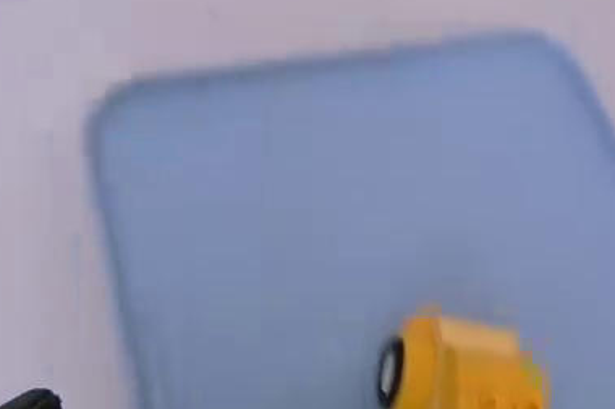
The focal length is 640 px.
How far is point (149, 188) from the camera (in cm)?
28.2
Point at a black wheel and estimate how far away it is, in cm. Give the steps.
Location: (390, 361)
Opposite edges: (390, 340), (390, 408)
Apparent size = 408 - 340 = 68 px
Real size: about 2.6 cm
Depth = focal length * real size / apparent size = 640 * 2.6 / 68 = 24.5 cm
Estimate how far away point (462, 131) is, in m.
0.339
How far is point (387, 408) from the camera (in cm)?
25.0
